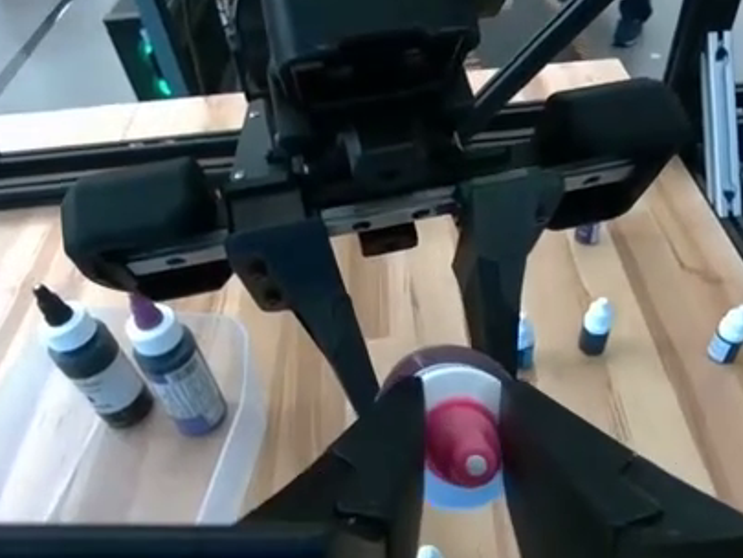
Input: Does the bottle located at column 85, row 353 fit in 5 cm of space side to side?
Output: yep
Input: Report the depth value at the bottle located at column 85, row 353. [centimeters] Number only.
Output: 34.6
